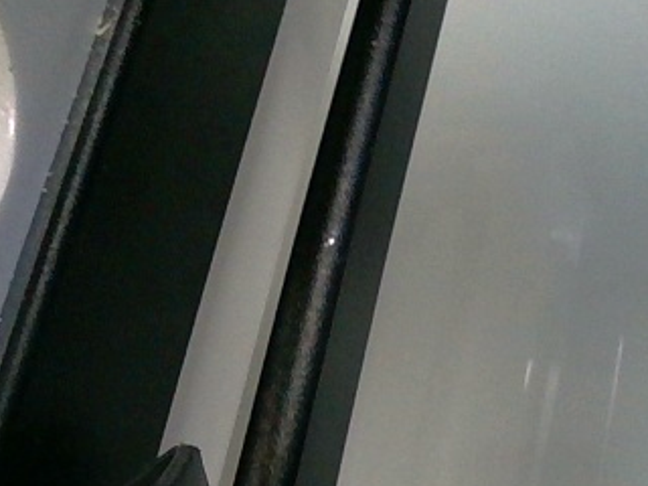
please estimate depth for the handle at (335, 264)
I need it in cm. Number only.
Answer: 9.4
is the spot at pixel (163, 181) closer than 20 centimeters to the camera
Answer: yes
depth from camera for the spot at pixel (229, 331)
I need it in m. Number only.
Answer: 0.107
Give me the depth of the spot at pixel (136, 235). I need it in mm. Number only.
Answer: 96
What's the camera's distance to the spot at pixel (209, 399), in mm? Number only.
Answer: 105
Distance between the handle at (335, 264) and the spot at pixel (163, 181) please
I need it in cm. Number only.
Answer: 2.3
